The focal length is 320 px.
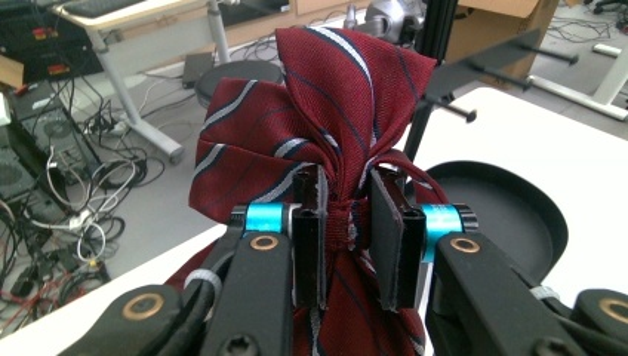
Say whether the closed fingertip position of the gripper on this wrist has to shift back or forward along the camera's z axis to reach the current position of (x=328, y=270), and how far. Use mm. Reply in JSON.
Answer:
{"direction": "back", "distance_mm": 29}

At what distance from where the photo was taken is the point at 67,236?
3.752 feet

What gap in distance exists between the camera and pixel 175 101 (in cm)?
187.0

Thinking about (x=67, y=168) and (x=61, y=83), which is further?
(x=61, y=83)

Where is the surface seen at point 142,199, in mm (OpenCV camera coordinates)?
(-694, 87, 1297)

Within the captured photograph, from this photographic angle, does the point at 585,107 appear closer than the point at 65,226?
No

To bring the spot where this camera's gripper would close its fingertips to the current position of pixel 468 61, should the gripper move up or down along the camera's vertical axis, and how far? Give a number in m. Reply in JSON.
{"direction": "up", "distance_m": 0.089}

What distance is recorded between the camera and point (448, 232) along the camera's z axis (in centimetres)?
7.0

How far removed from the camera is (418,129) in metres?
0.26

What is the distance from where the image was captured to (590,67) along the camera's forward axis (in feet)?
6.43

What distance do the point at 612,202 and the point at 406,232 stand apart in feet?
1.46

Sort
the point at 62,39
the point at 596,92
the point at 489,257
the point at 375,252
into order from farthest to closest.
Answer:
the point at 62,39 > the point at 596,92 > the point at 375,252 > the point at 489,257

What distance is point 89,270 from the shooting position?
1.05 metres

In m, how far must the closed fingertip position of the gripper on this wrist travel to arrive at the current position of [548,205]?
0.33

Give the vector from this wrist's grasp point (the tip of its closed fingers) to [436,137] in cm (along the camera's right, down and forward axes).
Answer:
(17.4, -6.9, 36.9)

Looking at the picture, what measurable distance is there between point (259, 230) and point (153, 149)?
64.89 inches

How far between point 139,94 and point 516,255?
84.27 inches

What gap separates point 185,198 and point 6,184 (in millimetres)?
556

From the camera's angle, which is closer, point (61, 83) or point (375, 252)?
point (375, 252)

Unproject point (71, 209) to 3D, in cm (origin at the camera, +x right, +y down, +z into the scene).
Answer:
(-92.7, 12.1, 122.0)

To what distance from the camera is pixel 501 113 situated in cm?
52.6

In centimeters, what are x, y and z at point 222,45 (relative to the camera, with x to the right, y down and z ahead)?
(-48.4, -70.3, 169.8)

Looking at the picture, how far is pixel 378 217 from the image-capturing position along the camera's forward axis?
0.273 feet

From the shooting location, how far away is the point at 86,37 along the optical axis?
2075 millimetres

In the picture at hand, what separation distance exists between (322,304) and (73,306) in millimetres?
365

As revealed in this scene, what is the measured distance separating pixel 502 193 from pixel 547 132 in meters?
0.19

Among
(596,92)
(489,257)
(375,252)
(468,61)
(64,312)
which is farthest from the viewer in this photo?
(596,92)
